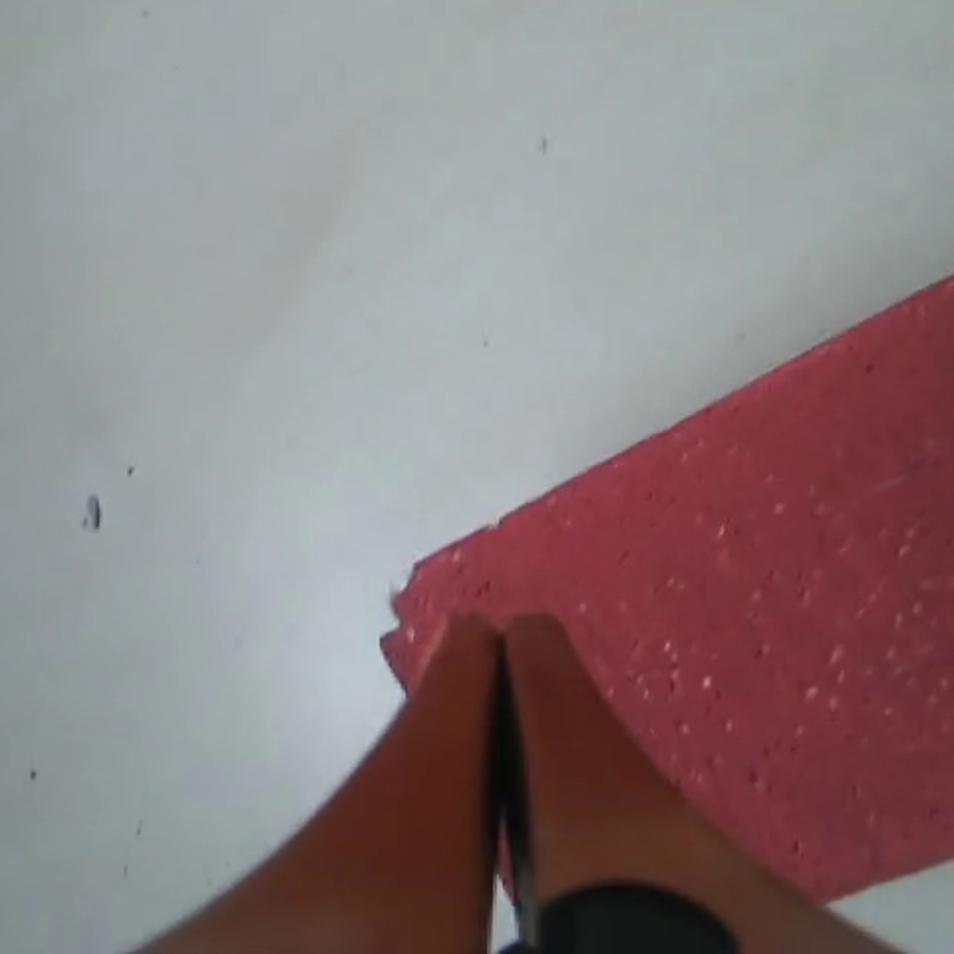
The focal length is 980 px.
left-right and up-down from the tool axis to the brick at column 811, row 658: Right: 3.0 inches, down: 2.4 inches
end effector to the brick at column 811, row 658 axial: 3.9 inches
